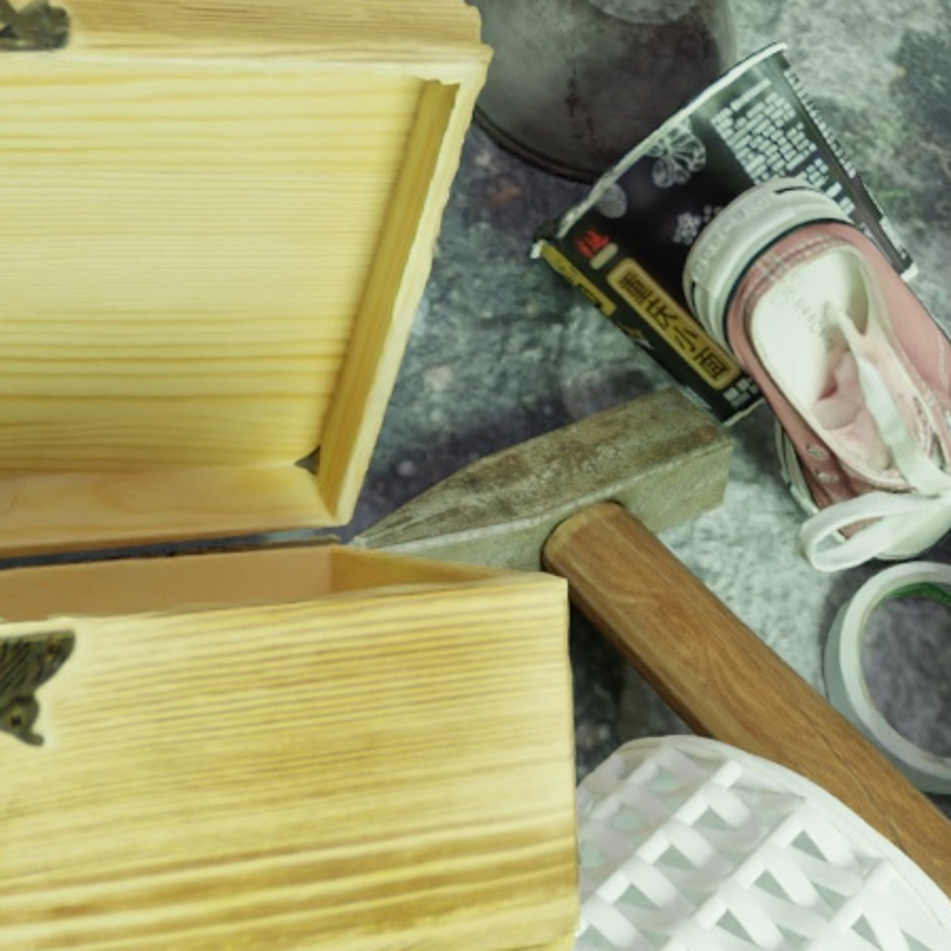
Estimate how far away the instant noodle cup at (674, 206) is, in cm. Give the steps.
Endpoints: (544, 260), (784, 47)
True size ≈ 13.2 cm
Size in the image = √((784 - 544)² + (260 - 47)²) = 321 px
Focal length ≈ 1940 px
Distance from the camera = focal length × true size / size in the image = 1940 × 13.2 / 321 = 79.8 cm
